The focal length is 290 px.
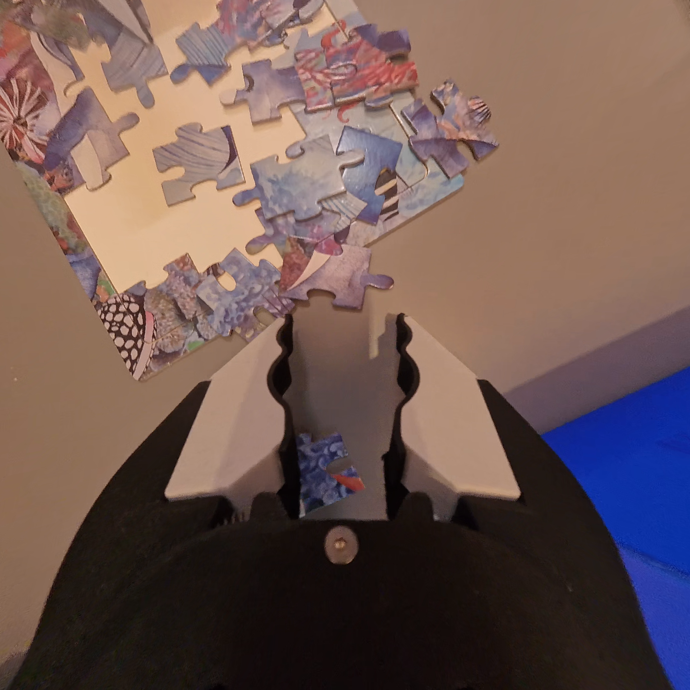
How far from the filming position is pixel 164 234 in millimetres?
168

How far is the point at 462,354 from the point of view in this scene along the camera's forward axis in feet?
0.524

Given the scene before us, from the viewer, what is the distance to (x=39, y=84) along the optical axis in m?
0.173

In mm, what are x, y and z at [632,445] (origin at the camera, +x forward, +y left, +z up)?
(109, -109, -38)

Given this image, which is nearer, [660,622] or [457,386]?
[457,386]

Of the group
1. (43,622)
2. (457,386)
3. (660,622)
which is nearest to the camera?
(43,622)

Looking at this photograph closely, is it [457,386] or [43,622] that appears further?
[457,386]

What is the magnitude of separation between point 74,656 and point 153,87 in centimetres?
24.5

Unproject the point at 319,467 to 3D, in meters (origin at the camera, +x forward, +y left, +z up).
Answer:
(0.161, 0.014, -0.068)

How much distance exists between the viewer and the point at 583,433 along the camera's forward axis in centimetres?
13.6

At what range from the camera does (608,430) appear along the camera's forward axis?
5.02 inches

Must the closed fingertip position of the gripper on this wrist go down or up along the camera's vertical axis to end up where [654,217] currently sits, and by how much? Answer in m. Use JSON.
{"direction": "up", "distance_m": 0.054}

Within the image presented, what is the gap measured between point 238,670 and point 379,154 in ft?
0.651

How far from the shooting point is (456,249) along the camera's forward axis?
0.161m

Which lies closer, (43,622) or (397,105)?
(43,622)

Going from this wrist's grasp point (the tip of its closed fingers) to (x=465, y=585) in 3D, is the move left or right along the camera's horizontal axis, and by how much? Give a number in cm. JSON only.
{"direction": "right", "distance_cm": 1.8}

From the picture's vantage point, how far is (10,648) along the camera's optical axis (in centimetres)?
16.6

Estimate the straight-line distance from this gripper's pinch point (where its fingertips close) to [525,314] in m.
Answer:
0.098

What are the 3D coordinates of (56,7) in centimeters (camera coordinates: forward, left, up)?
(17.2, 17.2, 20.1)

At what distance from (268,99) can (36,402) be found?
22.1 cm

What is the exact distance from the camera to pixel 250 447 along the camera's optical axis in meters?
0.070

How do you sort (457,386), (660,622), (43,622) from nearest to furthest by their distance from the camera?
(43,622), (457,386), (660,622)

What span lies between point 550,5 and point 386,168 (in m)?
0.127

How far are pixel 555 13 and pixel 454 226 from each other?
131 mm

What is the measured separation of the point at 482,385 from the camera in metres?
0.090

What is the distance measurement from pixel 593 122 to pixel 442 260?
0.365ft

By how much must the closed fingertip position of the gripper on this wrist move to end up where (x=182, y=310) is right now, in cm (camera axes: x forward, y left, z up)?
(1.4, 9.4, 0.5)
